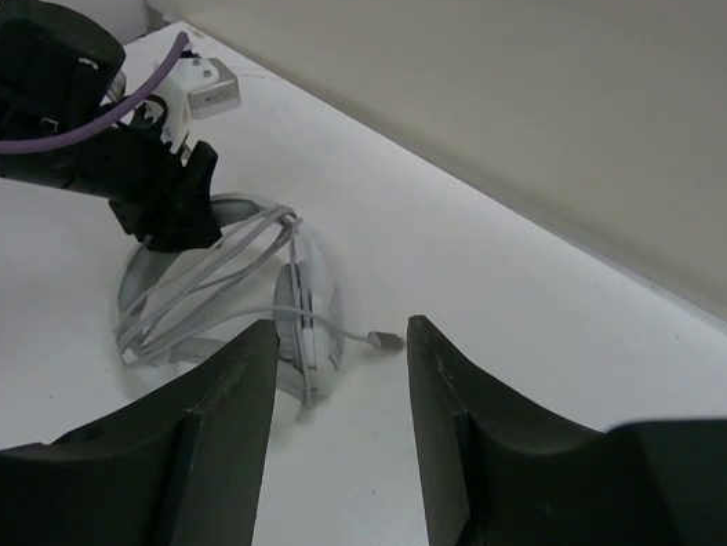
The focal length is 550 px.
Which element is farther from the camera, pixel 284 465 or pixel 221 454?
pixel 284 465

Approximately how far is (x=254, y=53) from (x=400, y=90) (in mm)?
275

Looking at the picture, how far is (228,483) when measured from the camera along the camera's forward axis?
9.0 centimetres

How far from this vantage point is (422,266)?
582 mm

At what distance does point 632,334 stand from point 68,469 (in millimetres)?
573

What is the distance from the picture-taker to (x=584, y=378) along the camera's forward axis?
1.662 ft

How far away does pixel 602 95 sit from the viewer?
50.2cm

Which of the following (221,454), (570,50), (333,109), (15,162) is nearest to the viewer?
(221,454)

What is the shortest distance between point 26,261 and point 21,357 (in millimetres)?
121

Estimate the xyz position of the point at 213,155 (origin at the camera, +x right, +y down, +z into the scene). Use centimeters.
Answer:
(-11.7, -9.2, 42.0)

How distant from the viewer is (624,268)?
1.930 ft

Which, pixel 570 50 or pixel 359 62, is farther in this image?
pixel 359 62

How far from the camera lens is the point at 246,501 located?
0.339ft

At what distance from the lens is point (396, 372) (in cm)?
50.5

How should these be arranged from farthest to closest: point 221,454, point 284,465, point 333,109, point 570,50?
point 333,109 → point 570,50 → point 284,465 → point 221,454

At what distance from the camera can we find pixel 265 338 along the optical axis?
129 mm

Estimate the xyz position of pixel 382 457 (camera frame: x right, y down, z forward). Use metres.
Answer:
(0.016, 0.153, 0.457)

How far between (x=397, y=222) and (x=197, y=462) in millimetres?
554

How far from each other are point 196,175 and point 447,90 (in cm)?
33.1

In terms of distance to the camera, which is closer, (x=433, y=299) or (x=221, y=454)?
(x=221, y=454)

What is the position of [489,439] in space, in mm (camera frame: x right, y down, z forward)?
(16, 21, 69)

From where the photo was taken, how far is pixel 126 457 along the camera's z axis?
0.058 m

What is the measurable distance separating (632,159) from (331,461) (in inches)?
15.58
